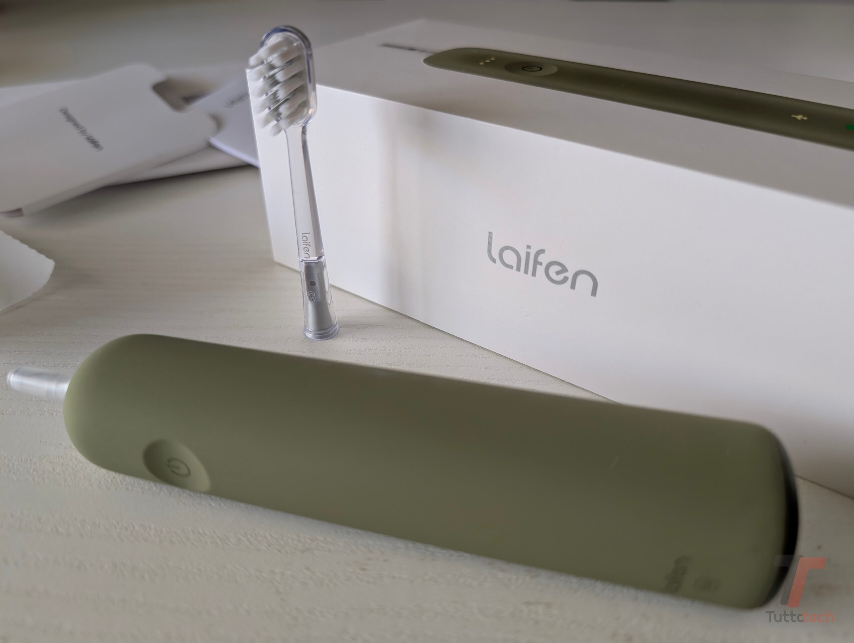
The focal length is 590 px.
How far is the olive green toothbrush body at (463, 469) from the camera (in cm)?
12.3
